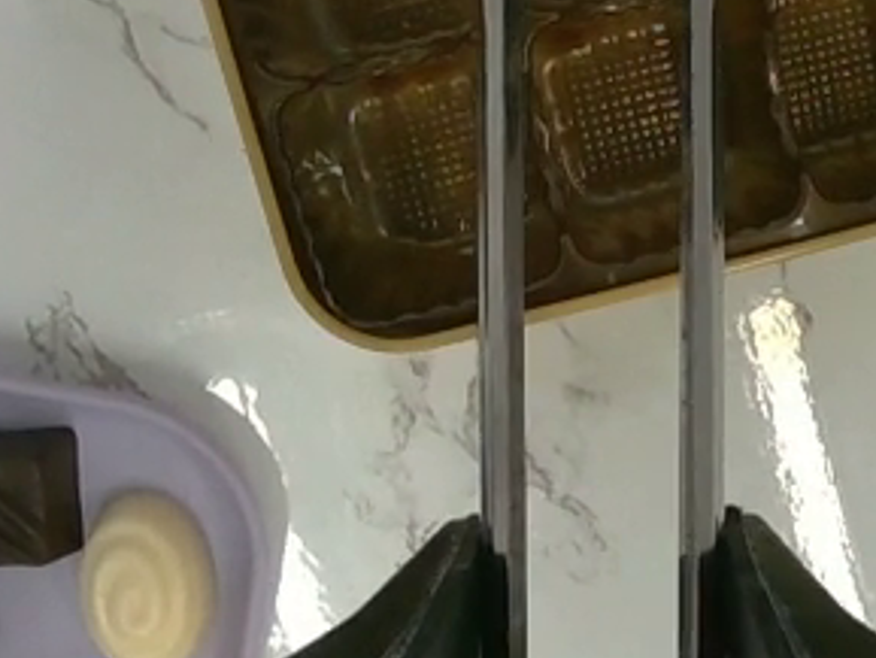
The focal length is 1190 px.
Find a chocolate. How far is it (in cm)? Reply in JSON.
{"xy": [1, 492], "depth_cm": 23.7}
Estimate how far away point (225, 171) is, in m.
0.245
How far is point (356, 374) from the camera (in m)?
0.256
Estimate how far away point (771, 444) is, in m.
0.271
